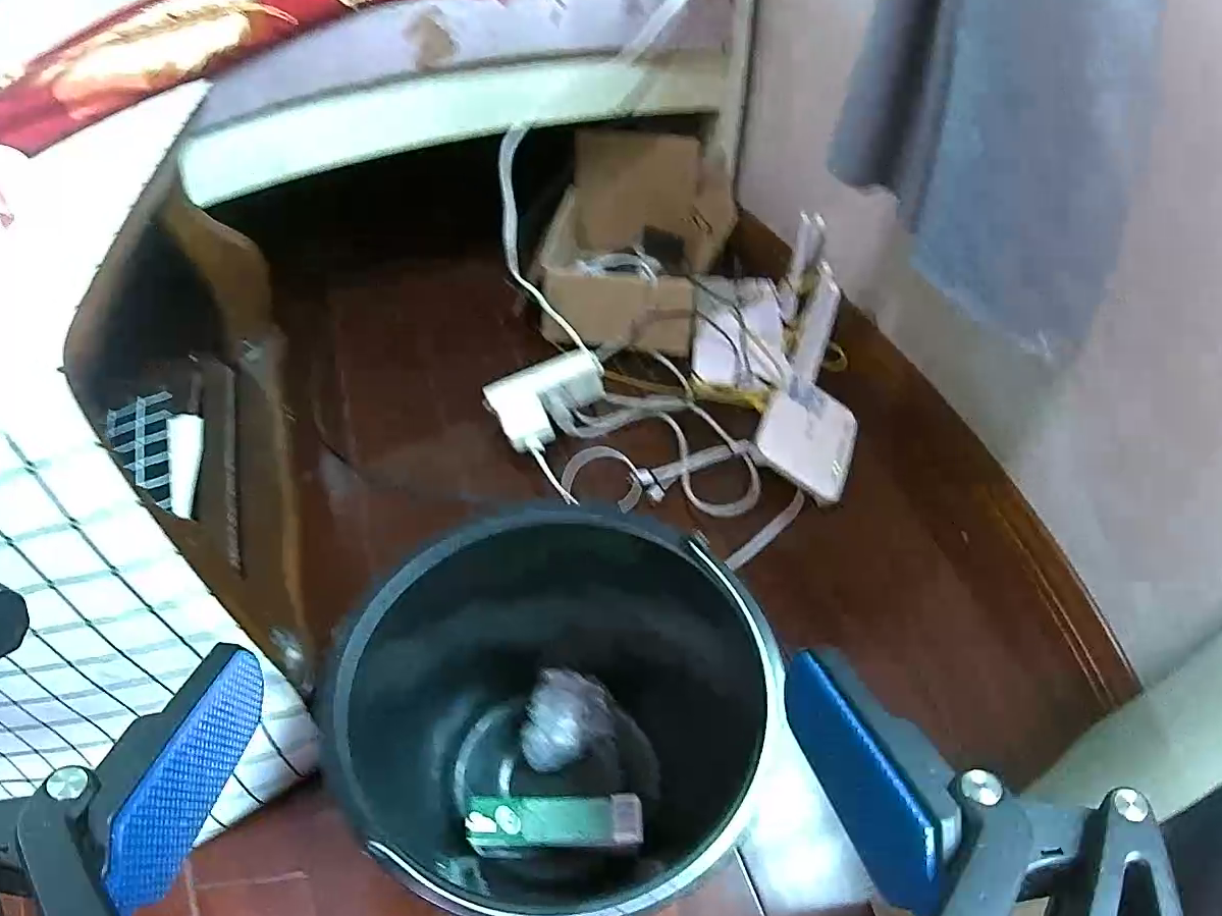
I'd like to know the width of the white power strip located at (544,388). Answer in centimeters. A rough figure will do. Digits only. 8
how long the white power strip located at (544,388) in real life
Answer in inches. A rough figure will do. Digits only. 5
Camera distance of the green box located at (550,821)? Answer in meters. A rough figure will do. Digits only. 0.41
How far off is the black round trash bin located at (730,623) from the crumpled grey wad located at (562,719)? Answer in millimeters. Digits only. 204
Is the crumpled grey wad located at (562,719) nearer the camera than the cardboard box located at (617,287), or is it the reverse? crumpled grey wad
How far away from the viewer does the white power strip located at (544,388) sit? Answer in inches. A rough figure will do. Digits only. 28
